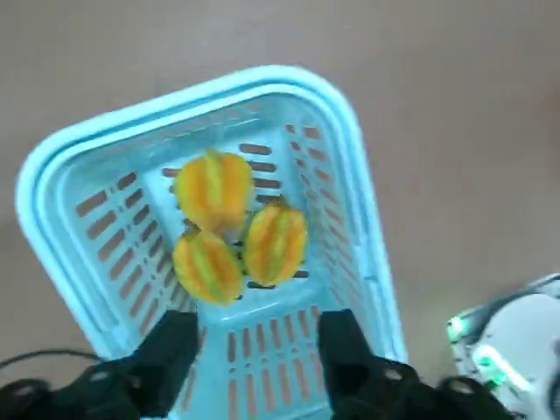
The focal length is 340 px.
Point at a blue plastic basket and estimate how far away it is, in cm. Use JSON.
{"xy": [101, 220], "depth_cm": 28.1}
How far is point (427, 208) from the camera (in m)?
0.458
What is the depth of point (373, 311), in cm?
28.7
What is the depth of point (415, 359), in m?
0.541
